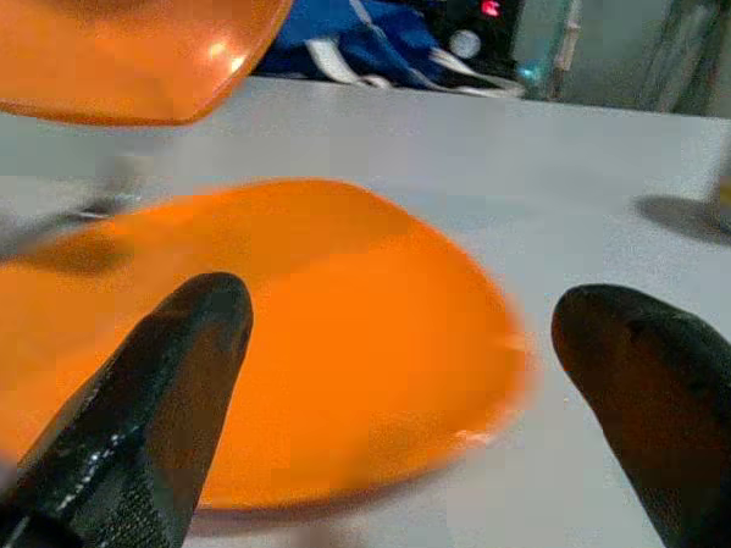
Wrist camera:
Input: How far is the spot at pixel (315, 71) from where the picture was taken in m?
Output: 0.752 metres.
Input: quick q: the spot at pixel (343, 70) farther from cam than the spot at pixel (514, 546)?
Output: Yep.
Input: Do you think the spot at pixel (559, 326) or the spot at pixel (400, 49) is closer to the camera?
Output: The spot at pixel (559, 326).
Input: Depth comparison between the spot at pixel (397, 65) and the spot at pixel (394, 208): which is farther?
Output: The spot at pixel (397, 65).
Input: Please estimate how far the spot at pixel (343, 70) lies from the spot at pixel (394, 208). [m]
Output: 0.545 metres.
